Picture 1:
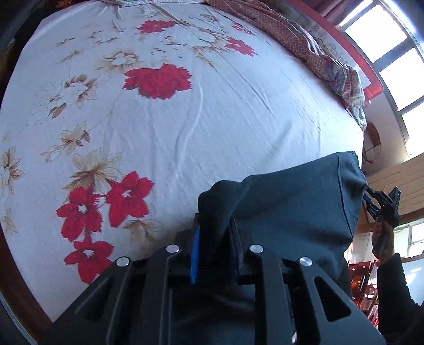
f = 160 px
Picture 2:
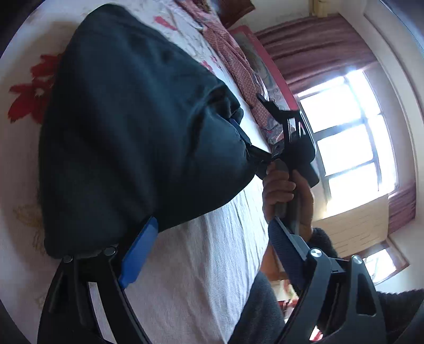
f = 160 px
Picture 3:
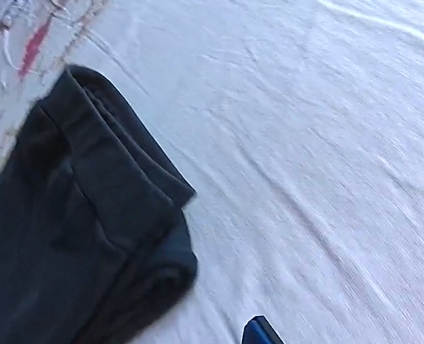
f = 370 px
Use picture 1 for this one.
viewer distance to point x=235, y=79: 26.5 cm.
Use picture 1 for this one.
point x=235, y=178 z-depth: 19.8 cm.
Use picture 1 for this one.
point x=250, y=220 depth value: 16.5 cm.
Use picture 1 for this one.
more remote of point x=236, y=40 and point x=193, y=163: Point x=236, y=40.
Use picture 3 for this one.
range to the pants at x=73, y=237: 22.4 cm.
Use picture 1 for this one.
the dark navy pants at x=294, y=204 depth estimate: 19.3 cm.
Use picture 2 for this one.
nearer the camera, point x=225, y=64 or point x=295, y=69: Point x=225, y=64.
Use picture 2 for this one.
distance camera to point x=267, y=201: 24.1 cm.
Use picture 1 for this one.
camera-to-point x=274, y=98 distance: 29.4 cm.
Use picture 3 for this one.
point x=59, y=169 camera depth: 27.2 cm.
